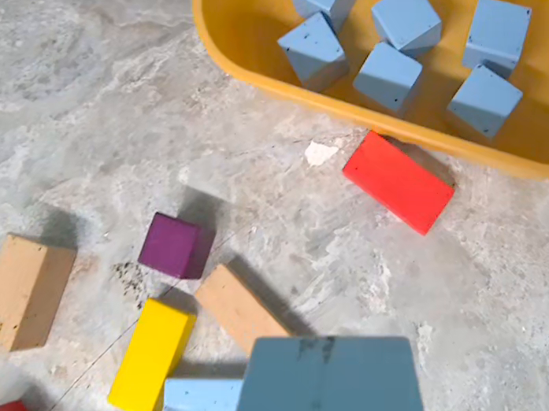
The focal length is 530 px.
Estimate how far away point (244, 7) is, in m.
0.34
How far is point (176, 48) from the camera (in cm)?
35.9
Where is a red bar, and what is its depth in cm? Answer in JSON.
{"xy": [390, 176], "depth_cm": 31.4}
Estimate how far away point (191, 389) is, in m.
0.30
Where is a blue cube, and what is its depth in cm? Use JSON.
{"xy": [406, 19], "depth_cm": 31.0}
